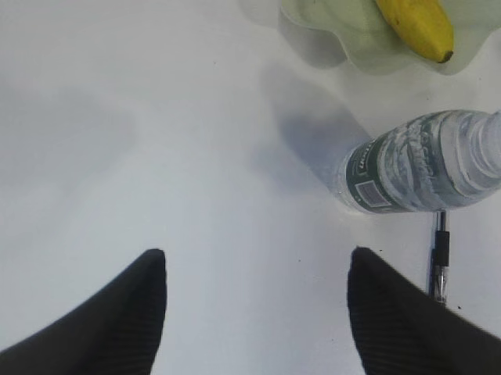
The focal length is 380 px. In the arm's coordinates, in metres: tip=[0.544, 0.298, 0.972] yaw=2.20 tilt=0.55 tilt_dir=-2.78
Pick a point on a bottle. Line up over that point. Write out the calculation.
Bottle: at (423, 173)
Spot straight below the gripper: (215, 253)
Gap right in the picture ≈ 0.108 m
Gap up in the picture ≈ 0.049 m
Picture right, in the arm's axes = (cos(yaw), sin(yaw)) = (cos(2.20), sin(2.20)) = (-0.589, 0.808)
Picture up, in the arm's axes = (-sin(yaw), cos(yaw)) = (-0.808, -0.589)
Move = gap right * picture right + gap up * picture up = 0.108 * (-0.589, 0.808) + 0.049 * (-0.808, -0.589) = (-0.103, 0.058) m
New position = tip + move = (0.544, 0.298) + (-0.103, 0.058) = (0.441, 0.356) m
Distance to move = sqrt((-0.103)^2 + 0.058^2) = 0.118 m
Lined up to begin with (within 0.02 m)? 0.118 >= 0.02, so no
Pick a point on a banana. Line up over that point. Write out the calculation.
Banana: at (419, 26)
Spot straight below the gripper: (215, 253)
Gap right in the picture ≈ 0.154 m
Gap up in the picture ≈ 0.180 m
Picture right, in the arm's axes = (cos(yaw), sin(yaw)) = (cos(2.20), sin(2.20)) = (-0.589, 0.808)
Picture up, in the arm's axes = (-sin(yaw), cos(yaw)) = (-0.808, -0.589)
Move = gap right * picture right + gap up * picture up = 0.154 * (-0.589, 0.808) + 0.180 * (-0.808, -0.589) = (-0.236, 0.018) m
New position = tip + move = (0.544, 0.298) + (-0.236, 0.018) = (0.308, 0.316) m
Distance to move = sqrt((-0.236)^2 + 0.018^2) = 0.237 m
Lined up to begin with (within 0.02 m)? 0.237 >= 0.02, so no
